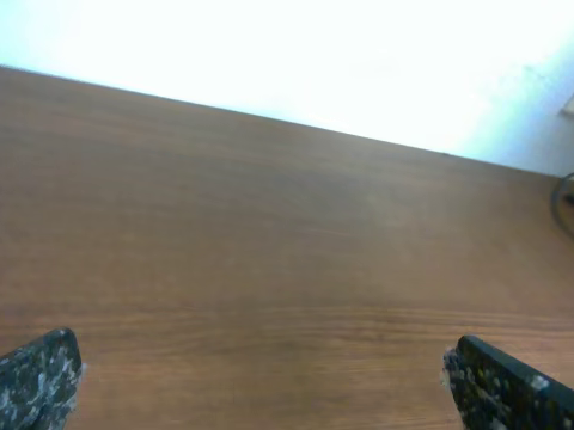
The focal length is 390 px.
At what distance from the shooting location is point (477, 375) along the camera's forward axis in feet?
0.287

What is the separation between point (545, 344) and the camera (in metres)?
0.414

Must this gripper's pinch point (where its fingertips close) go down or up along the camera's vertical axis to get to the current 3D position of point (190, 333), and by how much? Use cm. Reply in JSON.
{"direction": "down", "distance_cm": 5.4}

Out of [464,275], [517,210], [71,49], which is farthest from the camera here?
[517,210]

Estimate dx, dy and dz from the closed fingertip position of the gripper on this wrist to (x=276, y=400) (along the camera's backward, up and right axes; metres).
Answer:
(-0.171, -0.094, -0.003)

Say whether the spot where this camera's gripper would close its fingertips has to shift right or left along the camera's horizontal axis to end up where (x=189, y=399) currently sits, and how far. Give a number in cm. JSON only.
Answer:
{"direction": "left", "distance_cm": 5.9}

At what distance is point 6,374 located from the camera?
6.7cm

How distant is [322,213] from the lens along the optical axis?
46.8 centimetres

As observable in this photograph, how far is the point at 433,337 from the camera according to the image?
1.201 feet

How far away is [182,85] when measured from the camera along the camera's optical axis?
0.570 meters

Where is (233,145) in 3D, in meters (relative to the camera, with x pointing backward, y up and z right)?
(-0.525, 0.095, -0.073)

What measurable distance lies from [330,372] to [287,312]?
6.0cm

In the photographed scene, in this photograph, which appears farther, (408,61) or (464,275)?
(408,61)

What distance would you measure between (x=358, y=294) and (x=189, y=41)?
1.343 feet

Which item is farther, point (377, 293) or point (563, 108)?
point (563, 108)

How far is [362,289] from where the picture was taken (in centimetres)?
38.6

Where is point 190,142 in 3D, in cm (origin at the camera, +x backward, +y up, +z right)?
(-49.4, 9.3, -12.4)

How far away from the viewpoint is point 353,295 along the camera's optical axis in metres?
0.375

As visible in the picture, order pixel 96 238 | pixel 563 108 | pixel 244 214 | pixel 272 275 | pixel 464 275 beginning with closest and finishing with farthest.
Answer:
pixel 96 238, pixel 272 275, pixel 244 214, pixel 464 275, pixel 563 108

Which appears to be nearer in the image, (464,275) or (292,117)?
(464,275)

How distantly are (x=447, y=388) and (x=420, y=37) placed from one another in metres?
0.523

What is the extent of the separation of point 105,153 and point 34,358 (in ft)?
1.272

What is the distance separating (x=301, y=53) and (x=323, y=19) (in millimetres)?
55

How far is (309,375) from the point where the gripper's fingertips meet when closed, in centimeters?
21.5

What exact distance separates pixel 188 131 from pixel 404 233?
311mm

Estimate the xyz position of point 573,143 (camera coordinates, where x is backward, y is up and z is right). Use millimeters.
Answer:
(-865, 156, 627)

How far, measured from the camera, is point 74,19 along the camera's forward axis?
48.2 centimetres
